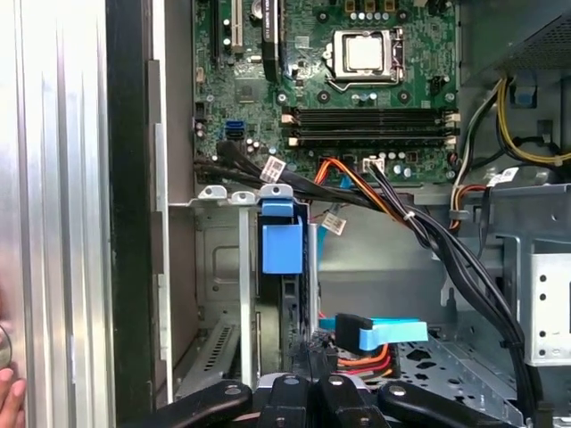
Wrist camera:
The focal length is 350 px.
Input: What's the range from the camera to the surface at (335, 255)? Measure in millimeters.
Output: approximately 347 mm
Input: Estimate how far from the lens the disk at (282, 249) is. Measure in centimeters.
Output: approximately 18.9 cm
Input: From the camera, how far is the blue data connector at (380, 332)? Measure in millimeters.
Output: approximately 142 mm
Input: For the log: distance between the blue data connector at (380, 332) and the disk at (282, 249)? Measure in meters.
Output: approximately 0.069 m
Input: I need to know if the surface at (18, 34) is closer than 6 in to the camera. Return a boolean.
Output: false
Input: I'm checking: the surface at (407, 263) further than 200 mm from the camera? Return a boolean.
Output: true
